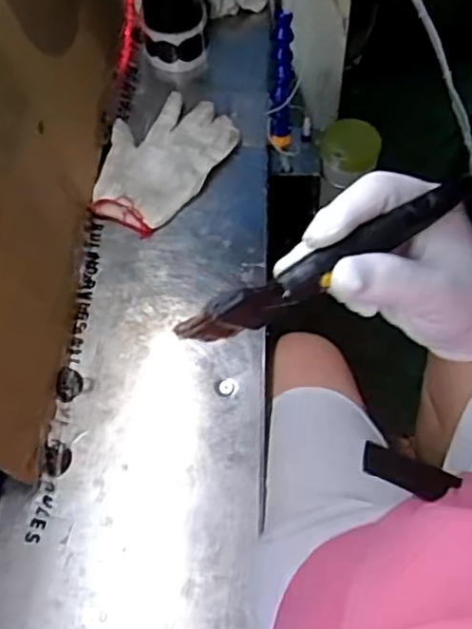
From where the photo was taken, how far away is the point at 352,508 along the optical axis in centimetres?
56.1

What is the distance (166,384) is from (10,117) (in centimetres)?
28.0

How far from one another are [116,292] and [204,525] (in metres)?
0.264

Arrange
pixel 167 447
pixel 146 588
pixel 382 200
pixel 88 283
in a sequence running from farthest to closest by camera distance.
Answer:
pixel 88 283, pixel 167 447, pixel 146 588, pixel 382 200

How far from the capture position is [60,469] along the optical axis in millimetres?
630

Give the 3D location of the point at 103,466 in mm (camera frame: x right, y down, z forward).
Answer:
(-121, 140, 626)

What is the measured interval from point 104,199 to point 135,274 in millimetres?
95

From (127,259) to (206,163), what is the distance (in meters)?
0.150

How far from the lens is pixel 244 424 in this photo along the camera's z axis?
0.649m

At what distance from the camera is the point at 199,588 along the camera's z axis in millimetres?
574

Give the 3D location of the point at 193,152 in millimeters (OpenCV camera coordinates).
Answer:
(-50, -192, 793)

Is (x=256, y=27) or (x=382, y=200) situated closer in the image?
(x=382, y=200)

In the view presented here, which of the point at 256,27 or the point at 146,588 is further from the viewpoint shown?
the point at 256,27

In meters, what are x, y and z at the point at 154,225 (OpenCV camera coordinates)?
(-0.091, -0.099, 0.753)

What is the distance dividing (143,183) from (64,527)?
0.384 m

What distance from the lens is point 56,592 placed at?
576 mm

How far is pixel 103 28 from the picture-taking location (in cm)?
85.1

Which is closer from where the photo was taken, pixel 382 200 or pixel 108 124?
pixel 382 200

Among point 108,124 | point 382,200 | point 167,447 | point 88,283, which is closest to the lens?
point 382,200

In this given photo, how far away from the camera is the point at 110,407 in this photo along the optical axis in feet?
2.142

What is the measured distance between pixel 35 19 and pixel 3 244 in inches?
9.13

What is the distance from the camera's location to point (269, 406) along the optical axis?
671mm

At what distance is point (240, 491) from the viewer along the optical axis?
2.003 feet
